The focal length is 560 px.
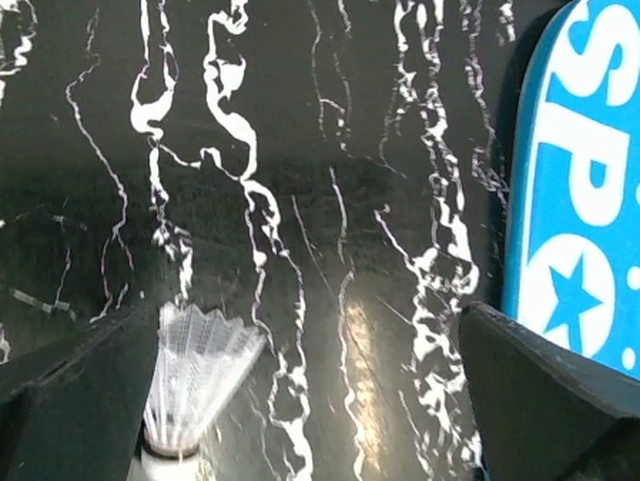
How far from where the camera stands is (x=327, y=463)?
31.3 centimetres

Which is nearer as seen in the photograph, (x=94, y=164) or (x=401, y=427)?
(x=94, y=164)

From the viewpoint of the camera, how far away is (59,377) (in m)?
0.092

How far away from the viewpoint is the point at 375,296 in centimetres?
33.2

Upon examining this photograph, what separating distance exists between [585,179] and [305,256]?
22.5 cm

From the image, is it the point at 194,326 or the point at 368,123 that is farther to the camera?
the point at 368,123

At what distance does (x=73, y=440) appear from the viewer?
9.8 centimetres

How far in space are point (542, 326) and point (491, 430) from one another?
10.87 inches

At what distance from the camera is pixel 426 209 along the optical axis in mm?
352

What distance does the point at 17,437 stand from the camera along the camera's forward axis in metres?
0.080

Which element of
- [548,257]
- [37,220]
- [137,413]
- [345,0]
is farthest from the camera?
[548,257]

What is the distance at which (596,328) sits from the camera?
409 mm

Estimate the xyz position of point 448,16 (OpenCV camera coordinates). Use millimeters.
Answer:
(84, -147, 365)

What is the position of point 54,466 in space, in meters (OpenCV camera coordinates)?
(-0.044, 0.038, 0.091)

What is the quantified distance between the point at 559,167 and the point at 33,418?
14.82 inches

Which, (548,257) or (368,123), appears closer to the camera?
(368,123)

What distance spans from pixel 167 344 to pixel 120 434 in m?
0.154

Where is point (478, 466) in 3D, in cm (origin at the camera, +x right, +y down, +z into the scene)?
(10.5, 14.9, 36.6)

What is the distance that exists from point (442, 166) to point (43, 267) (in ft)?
0.786

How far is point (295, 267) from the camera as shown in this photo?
307mm

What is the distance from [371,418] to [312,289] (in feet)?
0.285

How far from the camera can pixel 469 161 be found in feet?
1.216

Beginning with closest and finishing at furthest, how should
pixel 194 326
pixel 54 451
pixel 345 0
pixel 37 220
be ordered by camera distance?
pixel 54 451
pixel 37 220
pixel 194 326
pixel 345 0
